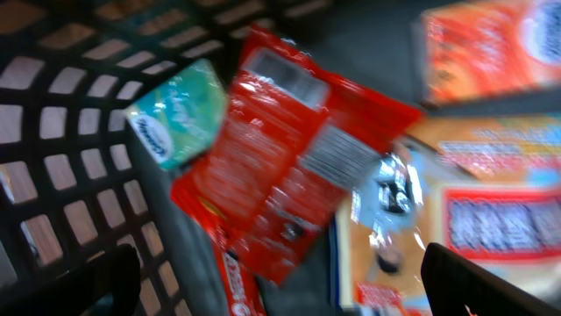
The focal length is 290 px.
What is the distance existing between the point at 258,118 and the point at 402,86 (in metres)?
0.10

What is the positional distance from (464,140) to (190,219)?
0.667 feet

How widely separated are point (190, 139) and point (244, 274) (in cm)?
11.1

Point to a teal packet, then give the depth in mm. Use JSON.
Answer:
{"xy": [179, 123], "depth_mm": 193}

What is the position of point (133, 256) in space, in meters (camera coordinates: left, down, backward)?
(0.049, 0.033, -0.094)

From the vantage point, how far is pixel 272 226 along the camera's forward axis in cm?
18.6

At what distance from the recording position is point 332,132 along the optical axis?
15.9 cm

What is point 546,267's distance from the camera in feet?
0.52

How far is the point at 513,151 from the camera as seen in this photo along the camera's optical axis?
16.6 cm

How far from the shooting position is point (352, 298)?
193mm

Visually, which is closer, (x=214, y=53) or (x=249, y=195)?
(x=249, y=195)

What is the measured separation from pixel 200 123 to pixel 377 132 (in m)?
0.11

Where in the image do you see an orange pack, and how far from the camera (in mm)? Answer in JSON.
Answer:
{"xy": [491, 48], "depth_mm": 155}

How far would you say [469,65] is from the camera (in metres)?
0.16

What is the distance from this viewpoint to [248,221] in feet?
0.61

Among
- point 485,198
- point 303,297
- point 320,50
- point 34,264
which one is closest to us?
point 34,264

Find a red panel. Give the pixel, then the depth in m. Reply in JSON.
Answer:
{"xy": [500, 219], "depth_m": 0.165}

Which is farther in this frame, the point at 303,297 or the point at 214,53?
the point at 303,297

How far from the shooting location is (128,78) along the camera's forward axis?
0.19 meters

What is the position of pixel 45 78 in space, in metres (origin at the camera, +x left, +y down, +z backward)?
(0.129, -0.044, -0.154)
